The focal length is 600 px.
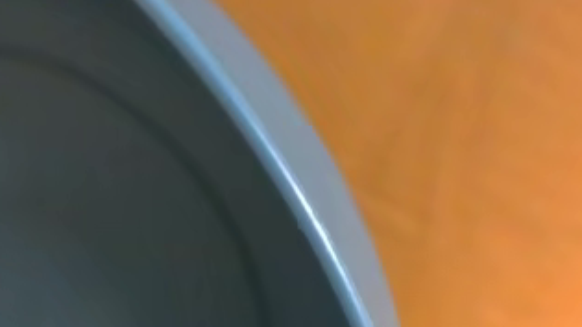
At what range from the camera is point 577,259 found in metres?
0.452

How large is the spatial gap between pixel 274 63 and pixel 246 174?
371mm

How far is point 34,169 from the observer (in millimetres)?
133

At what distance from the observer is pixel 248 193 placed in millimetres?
114

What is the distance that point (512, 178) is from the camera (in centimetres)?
44.4

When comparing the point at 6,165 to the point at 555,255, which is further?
the point at 555,255

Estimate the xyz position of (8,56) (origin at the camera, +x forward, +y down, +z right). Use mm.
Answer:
(127, -20, -53)

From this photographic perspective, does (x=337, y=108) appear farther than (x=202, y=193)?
Yes

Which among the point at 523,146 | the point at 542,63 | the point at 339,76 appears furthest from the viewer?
the point at 339,76

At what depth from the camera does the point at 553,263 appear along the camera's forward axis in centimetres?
46.1

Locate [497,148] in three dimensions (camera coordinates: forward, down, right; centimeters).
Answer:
(43.8, -1.2, 15.6)

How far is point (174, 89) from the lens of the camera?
0.115m

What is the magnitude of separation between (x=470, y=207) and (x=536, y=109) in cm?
9.7

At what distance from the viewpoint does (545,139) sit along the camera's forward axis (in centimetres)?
42.1

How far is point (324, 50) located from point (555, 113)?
0.575 feet

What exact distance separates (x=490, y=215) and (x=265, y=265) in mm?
385

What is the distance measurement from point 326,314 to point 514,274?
414 mm

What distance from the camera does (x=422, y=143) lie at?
0.459 metres

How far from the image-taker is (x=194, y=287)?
12.6cm

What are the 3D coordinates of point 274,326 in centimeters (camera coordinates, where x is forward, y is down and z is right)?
(12.0, 3.3, -0.3)

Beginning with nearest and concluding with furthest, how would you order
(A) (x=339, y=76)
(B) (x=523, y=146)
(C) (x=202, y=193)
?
(C) (x=202, y=193) → (B) (x=523, y=146) → (A) (x=339, y=76)

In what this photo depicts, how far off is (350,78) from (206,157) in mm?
353
